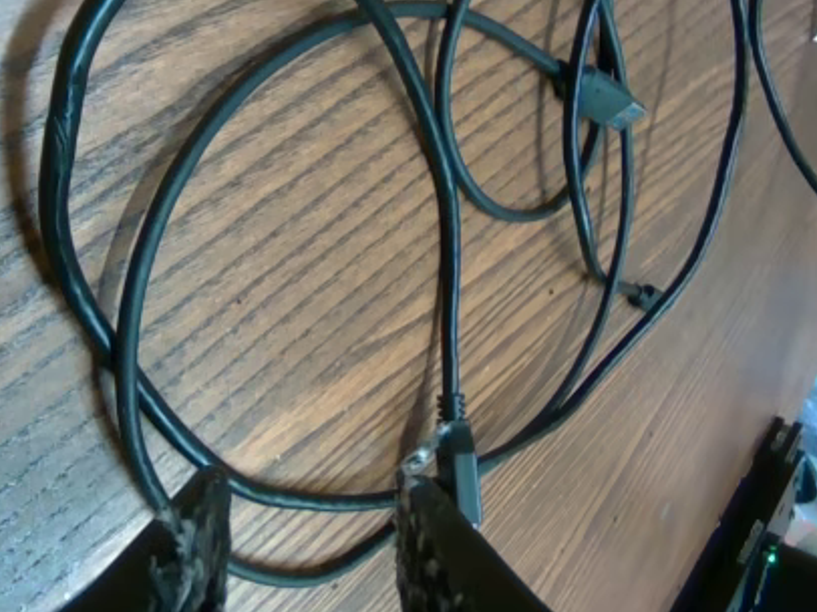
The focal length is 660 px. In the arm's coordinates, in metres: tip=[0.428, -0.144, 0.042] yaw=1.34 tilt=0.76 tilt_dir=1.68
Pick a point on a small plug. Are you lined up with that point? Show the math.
Small plug: at (455, 449)
Going straight down, the gripper lands at: (151, 396)
Offset right in the image ≈ 0.088 m
Offset up in the image ≈ -0.036 m
Image right, in the arm's axes = (cos(yaw), sin(yaw)) = (cos(1.34), sin(1.34)) = (0.229, 0.973)
Image up, in the arm's axes = (-sin(yaw), cos(yaw)) = (-0.973, 0.229)
Move = offset right * image right + offset up * image up = 0.088 * (0.229, 0.973) + (-0.036) * (-0.973, 0.229) = (0.055, 0.077) m
New position = tip + move = (0.428, -0.144) + (0.055, 0.077) = (0.483, -0.067) m
Length of the move = sqrt(0.055^2 + 0.077^2) = 0.095 m
Lined up (within 0.02 m)? 0.095 >= 0.02, so no
